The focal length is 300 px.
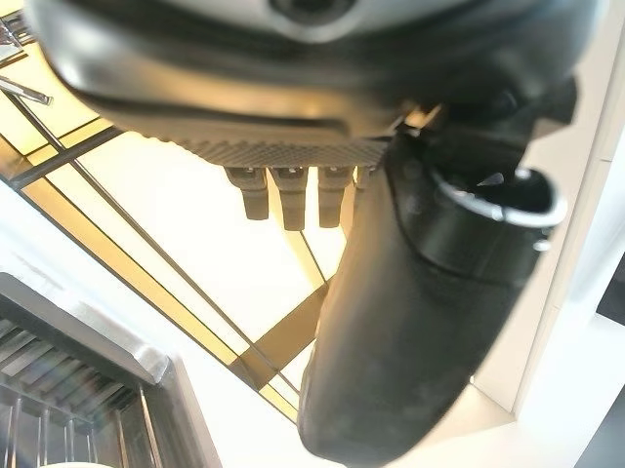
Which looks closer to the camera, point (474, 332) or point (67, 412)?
point (474, 332)

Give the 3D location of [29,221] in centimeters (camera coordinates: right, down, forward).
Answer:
(-32.2, -3.0, 32.4)

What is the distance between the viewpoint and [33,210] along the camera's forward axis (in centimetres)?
33.7

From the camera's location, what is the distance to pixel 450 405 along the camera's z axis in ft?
0.209

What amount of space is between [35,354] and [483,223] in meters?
0.435

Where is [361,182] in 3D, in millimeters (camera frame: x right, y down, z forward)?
(13, -23, 104)

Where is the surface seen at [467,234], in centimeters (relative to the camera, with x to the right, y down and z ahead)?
(2.2, -0.2, 4.7)

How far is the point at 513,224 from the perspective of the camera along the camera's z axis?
0.152ft

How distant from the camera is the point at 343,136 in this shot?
0.057 metres

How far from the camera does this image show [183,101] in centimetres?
4.9

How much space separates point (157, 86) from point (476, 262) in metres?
0.058

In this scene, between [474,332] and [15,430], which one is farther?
[15,430]

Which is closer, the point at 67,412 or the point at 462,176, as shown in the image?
the point at 462,176

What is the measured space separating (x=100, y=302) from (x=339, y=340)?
0.421 meters

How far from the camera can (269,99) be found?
4.8 centimetres

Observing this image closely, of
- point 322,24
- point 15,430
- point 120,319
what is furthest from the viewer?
point 120,319

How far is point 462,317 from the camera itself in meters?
0.054

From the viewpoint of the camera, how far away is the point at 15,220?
0.305 m

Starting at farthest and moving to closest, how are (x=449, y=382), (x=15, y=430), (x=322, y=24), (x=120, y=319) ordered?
1. (x=120, y=319)
2. (x=15, y=430)
3. (x=449, y=382)
4. (x=322, y=24)

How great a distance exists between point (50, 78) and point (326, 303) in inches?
18.75

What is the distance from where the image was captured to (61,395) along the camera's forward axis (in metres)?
0.335

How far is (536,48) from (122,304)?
48.2 centimetres

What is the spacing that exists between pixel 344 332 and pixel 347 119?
0.042 meters
